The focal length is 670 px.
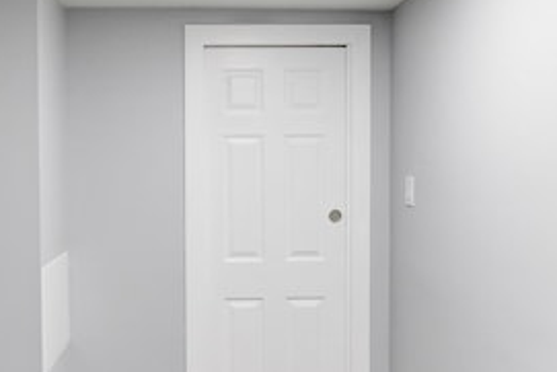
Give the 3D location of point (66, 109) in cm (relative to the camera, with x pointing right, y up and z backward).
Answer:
(-108, 39, -328)

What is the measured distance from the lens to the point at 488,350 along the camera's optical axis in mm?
2390

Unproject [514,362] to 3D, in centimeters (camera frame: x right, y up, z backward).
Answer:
(74, -56, -220)

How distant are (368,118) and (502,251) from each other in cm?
137

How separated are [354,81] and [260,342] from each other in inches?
57.4

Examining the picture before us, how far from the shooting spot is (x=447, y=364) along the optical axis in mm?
2769

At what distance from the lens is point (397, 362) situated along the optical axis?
135 inches

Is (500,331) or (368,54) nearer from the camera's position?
(500,331)

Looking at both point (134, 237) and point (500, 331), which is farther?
point (134, 237)

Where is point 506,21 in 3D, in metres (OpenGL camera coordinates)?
(0.74, 0.54, -2.25)

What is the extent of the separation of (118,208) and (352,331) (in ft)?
4.54

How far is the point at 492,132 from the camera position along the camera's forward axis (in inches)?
93.3

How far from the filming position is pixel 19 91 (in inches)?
105

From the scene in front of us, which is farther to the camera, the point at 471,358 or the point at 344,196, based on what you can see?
the point at 344,196

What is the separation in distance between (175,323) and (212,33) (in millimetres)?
1510

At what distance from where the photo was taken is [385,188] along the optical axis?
3541mm

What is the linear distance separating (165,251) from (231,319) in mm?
509

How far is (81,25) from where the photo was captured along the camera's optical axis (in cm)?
330

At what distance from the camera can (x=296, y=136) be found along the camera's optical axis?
3.52m

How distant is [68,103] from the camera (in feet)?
10.8

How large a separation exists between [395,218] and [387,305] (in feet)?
1.53
